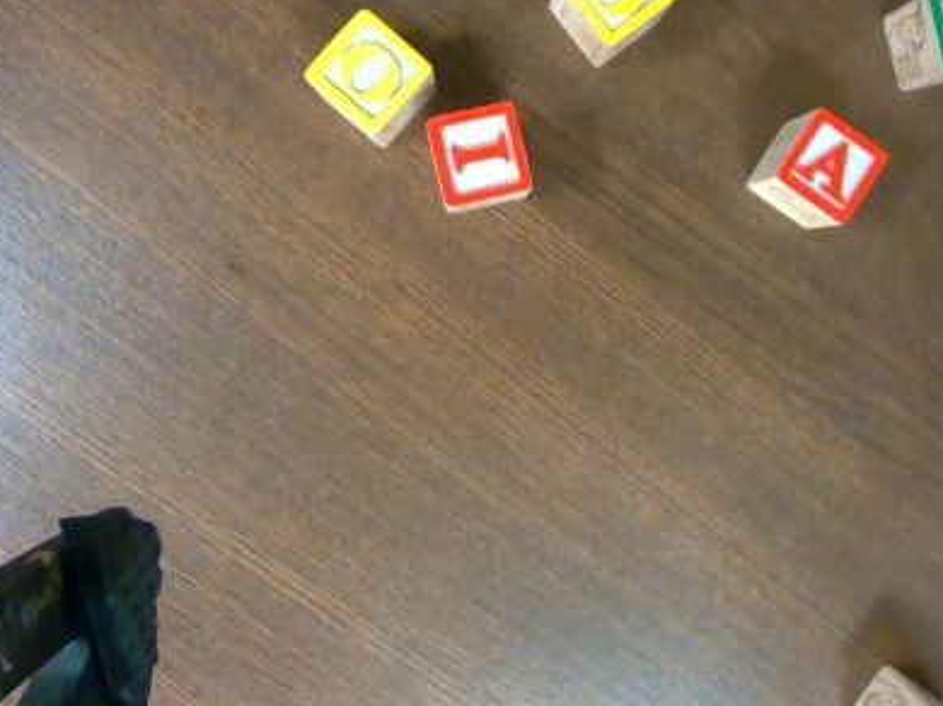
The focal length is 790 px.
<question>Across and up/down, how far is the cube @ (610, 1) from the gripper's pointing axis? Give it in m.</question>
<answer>0.022 m right; 0.038 m up.</answer>
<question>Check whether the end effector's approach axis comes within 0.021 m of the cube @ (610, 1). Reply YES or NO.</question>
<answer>NO</answer>
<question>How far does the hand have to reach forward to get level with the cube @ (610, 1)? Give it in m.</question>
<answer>0.203 m.</answer>
